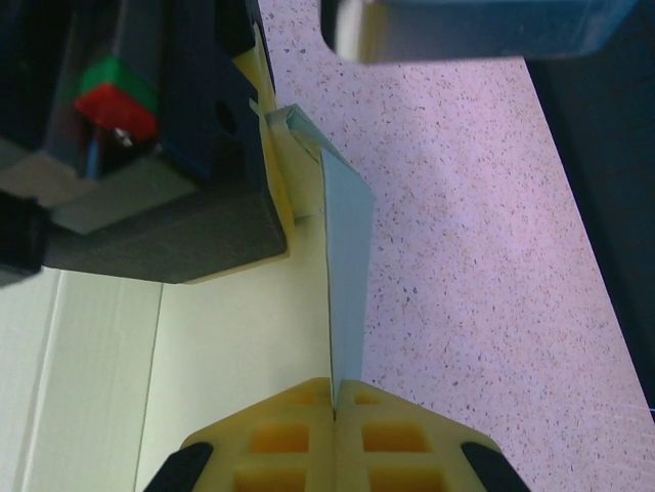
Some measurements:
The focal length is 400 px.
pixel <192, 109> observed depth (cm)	5
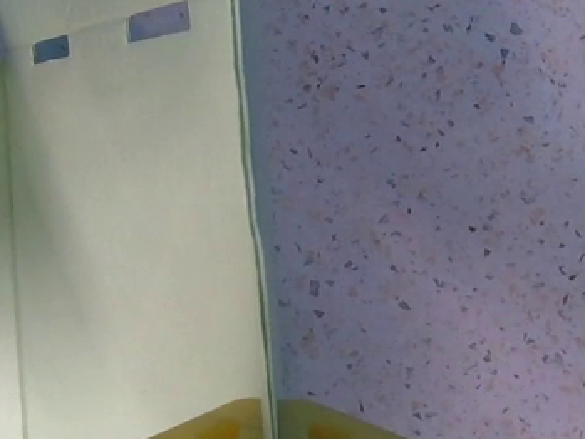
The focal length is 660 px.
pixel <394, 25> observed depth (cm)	21
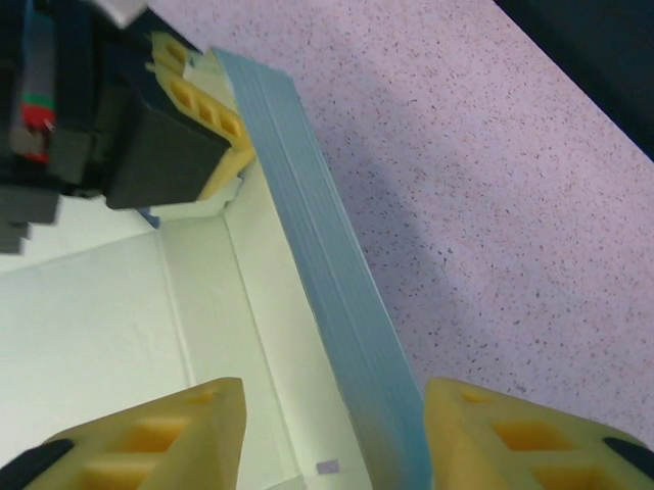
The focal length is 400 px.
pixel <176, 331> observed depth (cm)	24
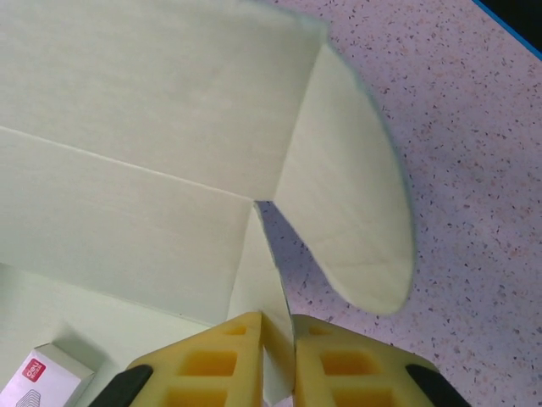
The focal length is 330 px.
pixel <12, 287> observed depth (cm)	19
